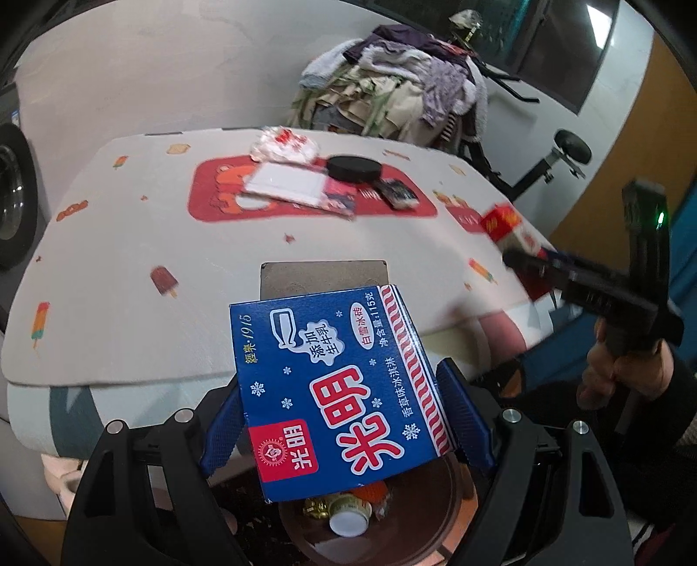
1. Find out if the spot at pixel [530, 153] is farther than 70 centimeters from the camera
yes
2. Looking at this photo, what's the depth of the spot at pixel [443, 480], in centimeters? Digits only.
32.1
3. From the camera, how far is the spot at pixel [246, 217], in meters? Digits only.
0.290
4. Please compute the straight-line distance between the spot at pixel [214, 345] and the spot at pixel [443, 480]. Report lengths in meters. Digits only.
0.383
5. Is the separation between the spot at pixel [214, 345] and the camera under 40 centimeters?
yes
